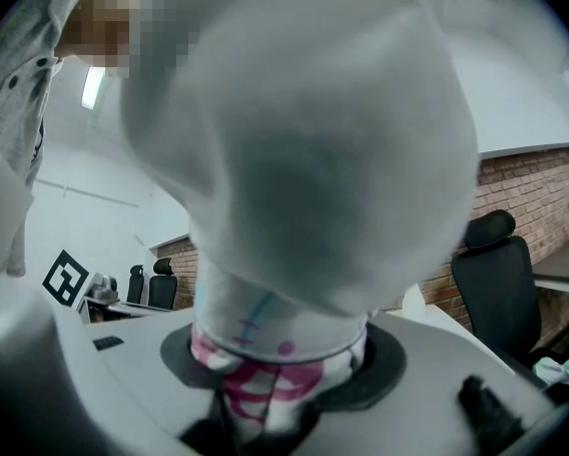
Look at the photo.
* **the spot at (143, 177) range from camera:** 2063 mm
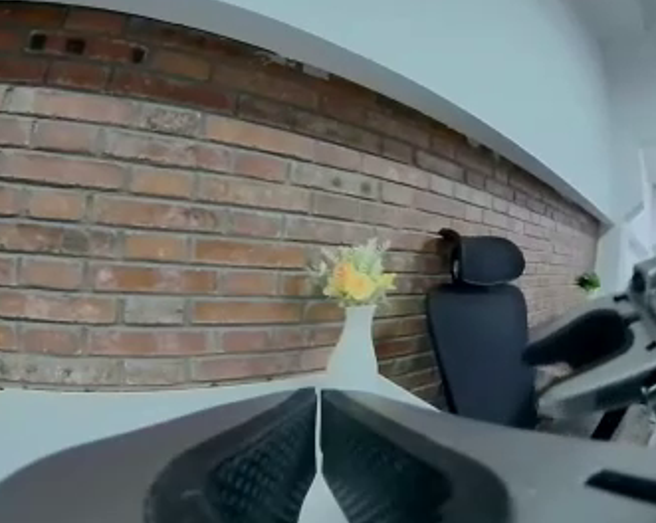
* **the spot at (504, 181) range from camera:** 1054 mm
